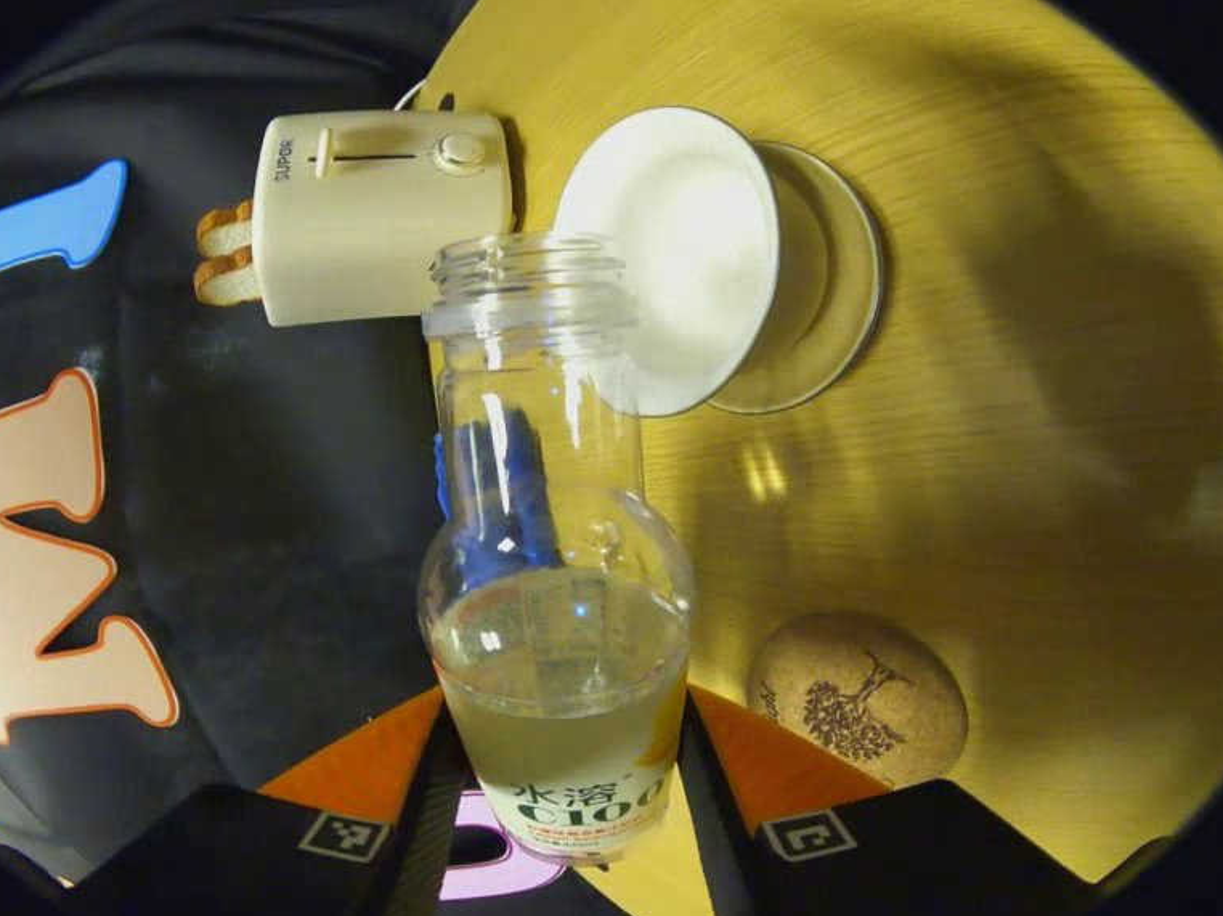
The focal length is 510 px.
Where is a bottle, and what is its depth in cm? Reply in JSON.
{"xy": [556, 584], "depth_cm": 8.7}
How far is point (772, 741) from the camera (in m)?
0.10
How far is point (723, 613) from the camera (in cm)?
18.6
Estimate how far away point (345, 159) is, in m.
0.20
